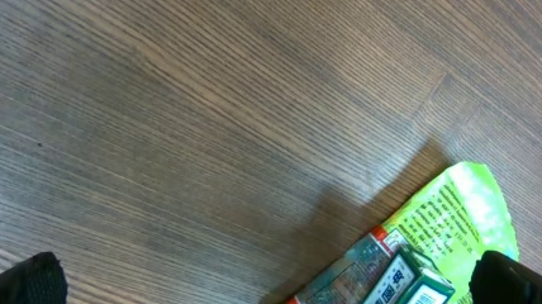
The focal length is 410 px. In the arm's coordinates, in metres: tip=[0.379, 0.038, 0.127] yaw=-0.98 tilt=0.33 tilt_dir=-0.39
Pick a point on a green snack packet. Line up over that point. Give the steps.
Green snack packet: at (451, 221)
Going straight down, the gripper lands at: (200, 122)
Error right in the picture ≈ 0.165 m
Error up in the picture ≈ -0.076 m
Picture right, in the arm's axes = (cos(yaw), sin(yaw)) = (cos(-0.98), sin(-0.98)) = (0.557, -0.830)
Picture up, in the arm's axes = (-sin(yaw), cos(yaw)) = (0.830, 0.557)
Move = error right * picture right + error up * picture up = 0.165 * (0.557, -0.830) + (-0.076) * (0.830, 0.557) = (0.029, -0.179) m
Target = tip + move = (0.379, 0.038) + (0.029, -0.179) = (0.408, -0.141) m
Distance to move = sqrt(0.029^2 + (-0.179)^2) = 0.181 m
Lined up before the move (within 0.02 m)? 0.181 >= 0.02, so no
